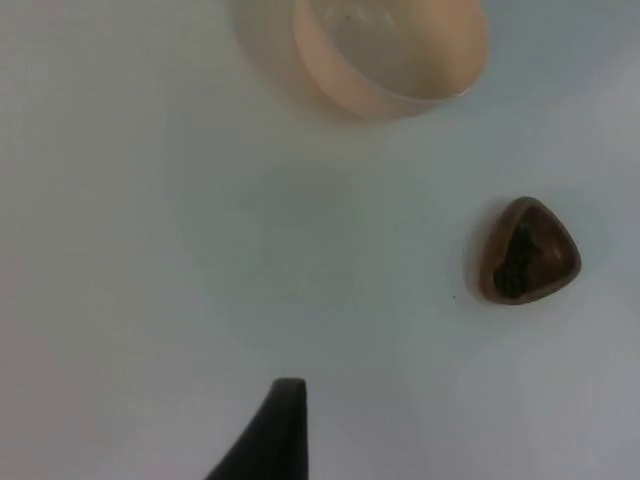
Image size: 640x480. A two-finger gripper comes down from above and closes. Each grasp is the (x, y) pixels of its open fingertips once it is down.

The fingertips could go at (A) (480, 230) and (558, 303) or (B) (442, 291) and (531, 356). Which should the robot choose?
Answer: A

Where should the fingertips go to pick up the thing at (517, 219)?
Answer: [[478, 228], [562, 302]]

